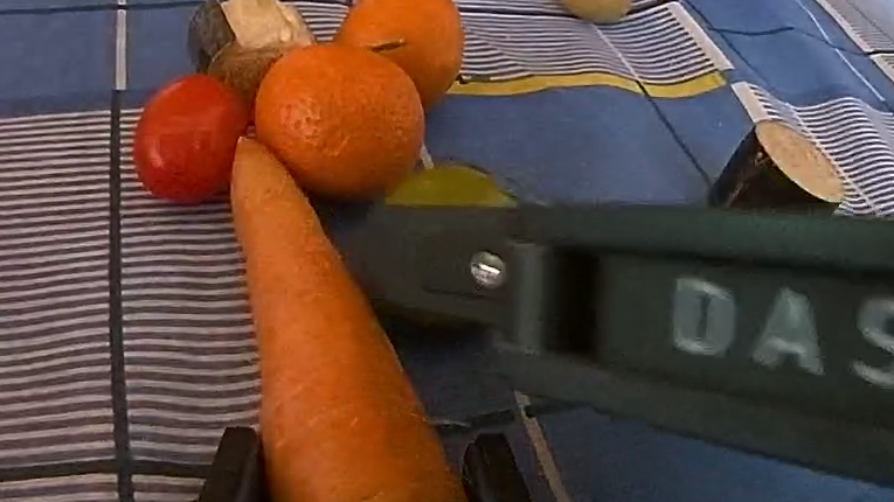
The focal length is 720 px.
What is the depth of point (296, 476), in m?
0.10
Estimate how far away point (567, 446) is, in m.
0.13
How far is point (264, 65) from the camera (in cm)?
16.7
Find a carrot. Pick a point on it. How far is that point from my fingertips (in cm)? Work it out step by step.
Where the fingertips would meet: at (360, 451), depth ≈ 13.1 cm
Carrot: at (369, 501), depth ≈ 9.6 cm
Ahead = object depth − fingertip depth = 9.6 − 13.1 = -3.5 cm
Right of the fingertips ≈ 0.1 cm
Down from the fingertips ≈ -0.2 cm
Straight-line distance = √(ahead² + right² + down²) = √((-3.5)² + 0.1² + (-0.2)²) = 3.5 cm
